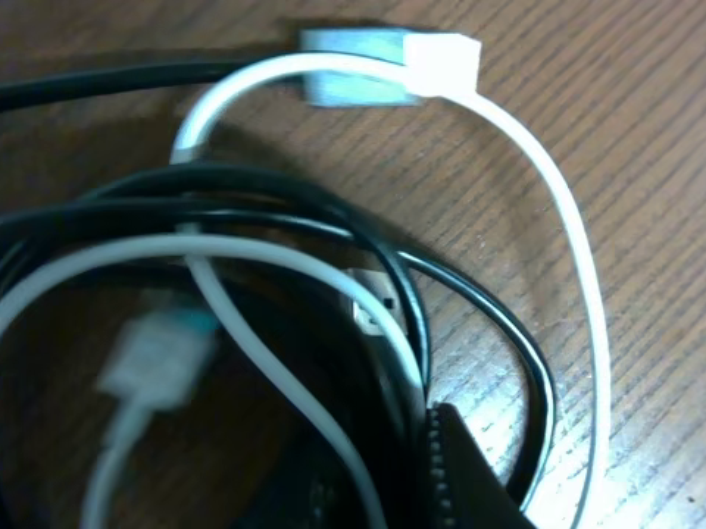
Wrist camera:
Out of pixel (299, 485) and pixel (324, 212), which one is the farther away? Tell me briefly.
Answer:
Comparing how far pixel (299, 485) and pixel (324, 212) are from the camera, the farther is pixel (324, 212).
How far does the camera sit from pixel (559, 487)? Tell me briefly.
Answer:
Pixel (559, 487) sits 10.8 cm from the camera.
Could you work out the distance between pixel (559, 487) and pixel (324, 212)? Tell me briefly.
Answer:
The Euclidean distance from pixel (559, 487) to pixel (324, 212) measures 8.4 cm.
